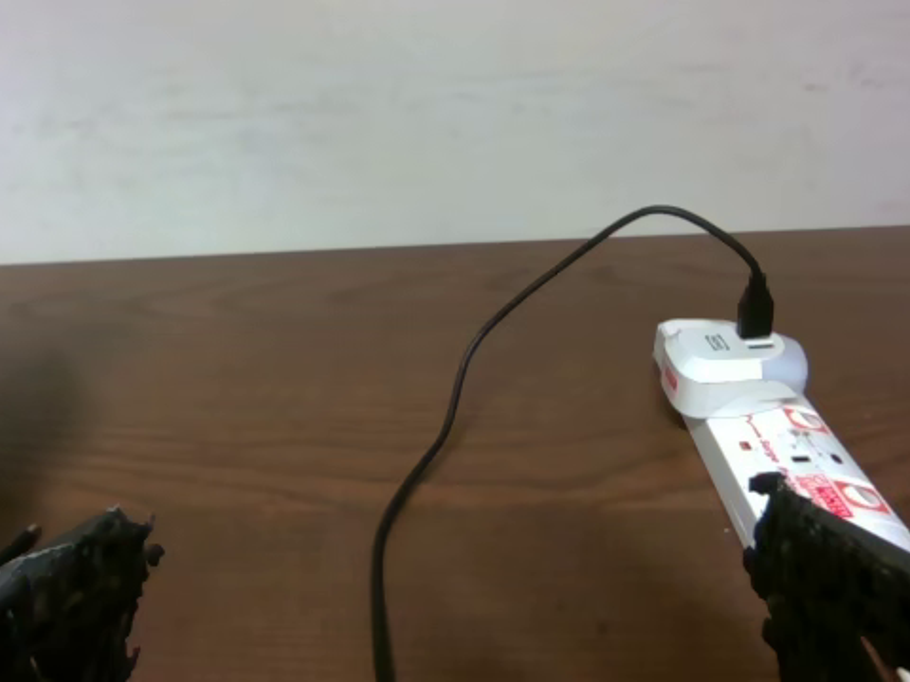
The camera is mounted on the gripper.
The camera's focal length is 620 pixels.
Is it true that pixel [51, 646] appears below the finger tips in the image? Yes
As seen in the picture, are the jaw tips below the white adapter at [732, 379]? Yes
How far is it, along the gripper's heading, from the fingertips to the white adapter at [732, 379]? 21.0 cm
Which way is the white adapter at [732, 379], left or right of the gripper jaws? Right
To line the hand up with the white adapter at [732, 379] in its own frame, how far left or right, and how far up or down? Right by 15.6 cm; down by 8.1 cm
